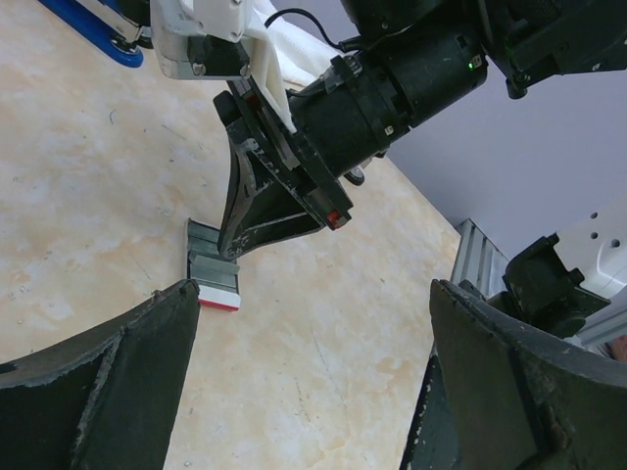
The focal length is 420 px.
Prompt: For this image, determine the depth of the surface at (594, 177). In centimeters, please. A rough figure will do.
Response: The surface at (594, 177) sits about 67 cm away.

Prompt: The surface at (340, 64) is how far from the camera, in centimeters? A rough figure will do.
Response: Maybe 23 cm.

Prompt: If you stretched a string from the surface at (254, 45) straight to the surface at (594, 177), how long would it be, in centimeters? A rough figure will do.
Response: Somewhere around 68 cm.

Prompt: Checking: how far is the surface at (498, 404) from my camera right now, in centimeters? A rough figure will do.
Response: 9 cm, roughly.

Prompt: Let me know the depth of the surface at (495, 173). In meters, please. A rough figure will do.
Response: Around 0.72 m.

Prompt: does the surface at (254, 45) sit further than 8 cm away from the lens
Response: yes

